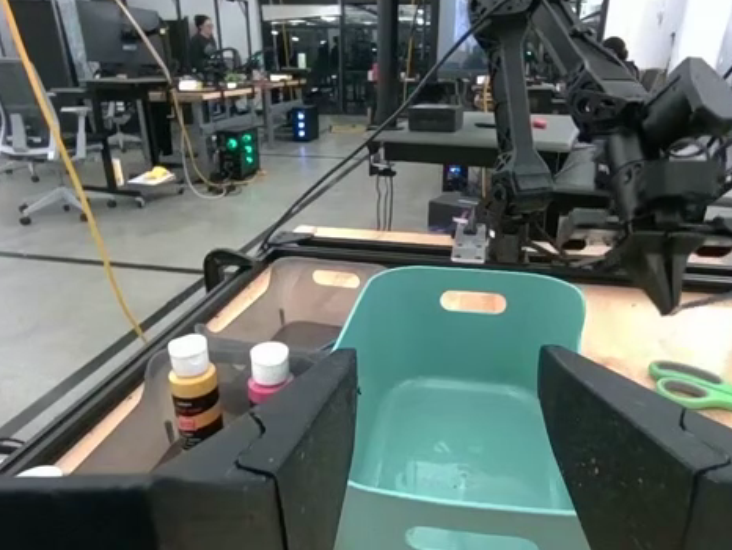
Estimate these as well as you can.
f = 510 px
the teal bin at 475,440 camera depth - 43.4 cm
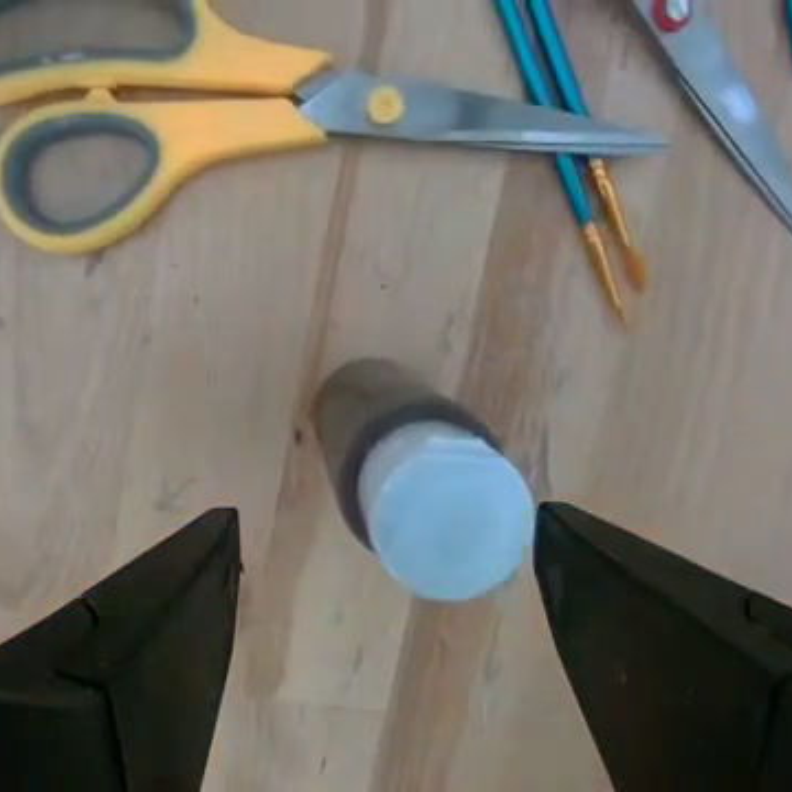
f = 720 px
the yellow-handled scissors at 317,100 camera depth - 19.1 cm
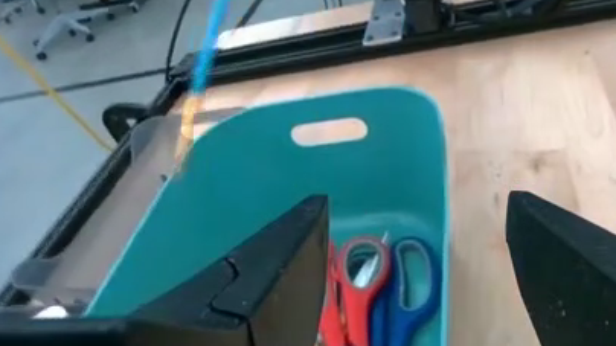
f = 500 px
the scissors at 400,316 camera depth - 32.4 cm
